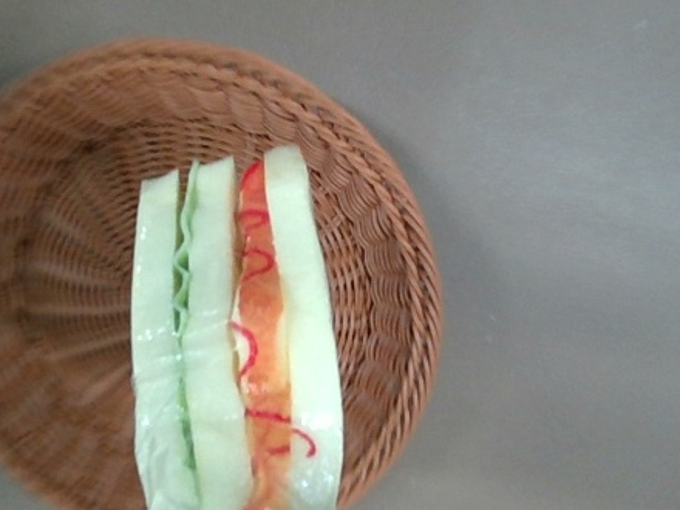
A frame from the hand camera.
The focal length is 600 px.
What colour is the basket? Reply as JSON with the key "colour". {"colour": "brown"}
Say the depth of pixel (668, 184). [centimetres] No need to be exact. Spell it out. Thirty-six centimetres
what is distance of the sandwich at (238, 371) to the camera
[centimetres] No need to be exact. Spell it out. Thirteen centimetres
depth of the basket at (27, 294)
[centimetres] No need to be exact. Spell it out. Thirty-seven centimetres
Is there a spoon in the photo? No, there isn't.
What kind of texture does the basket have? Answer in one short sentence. It has a woven, wicker-like texture.
